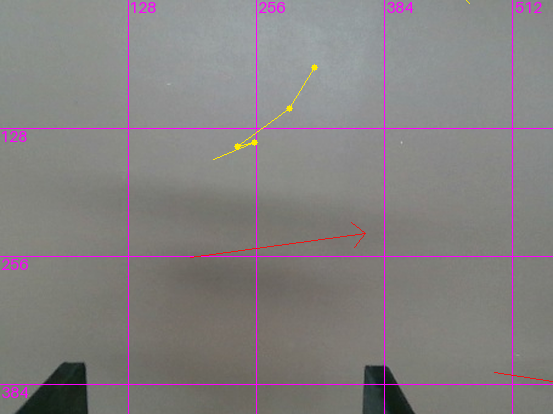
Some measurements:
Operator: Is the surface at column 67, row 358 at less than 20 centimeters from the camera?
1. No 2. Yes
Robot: 1. No
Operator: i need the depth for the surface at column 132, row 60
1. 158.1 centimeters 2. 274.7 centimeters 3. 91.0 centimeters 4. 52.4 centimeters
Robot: 4. 52.4 centimeters
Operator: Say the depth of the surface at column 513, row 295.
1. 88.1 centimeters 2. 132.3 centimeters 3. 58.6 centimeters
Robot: 3. 58.6 centimeters
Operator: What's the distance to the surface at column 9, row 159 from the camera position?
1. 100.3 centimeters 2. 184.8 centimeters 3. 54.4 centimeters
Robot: 3. 54.4 centimeters
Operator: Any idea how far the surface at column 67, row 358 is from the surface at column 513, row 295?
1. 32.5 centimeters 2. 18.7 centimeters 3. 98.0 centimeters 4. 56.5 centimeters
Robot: 4. 56.5 centimeters
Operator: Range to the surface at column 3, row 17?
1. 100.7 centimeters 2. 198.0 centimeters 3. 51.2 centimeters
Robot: 3. 51.2 centimeters
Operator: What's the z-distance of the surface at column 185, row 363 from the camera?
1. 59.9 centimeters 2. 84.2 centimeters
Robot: 1. 59.9 centimeters
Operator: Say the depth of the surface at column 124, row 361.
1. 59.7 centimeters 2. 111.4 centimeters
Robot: 1. 59.7 centimeters
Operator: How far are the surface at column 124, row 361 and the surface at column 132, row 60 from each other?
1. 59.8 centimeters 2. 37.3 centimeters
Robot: 2. 37.3 centimeters
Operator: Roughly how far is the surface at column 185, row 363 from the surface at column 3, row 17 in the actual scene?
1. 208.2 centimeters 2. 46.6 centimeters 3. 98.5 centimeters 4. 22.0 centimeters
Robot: 2. 46.6 centimeters
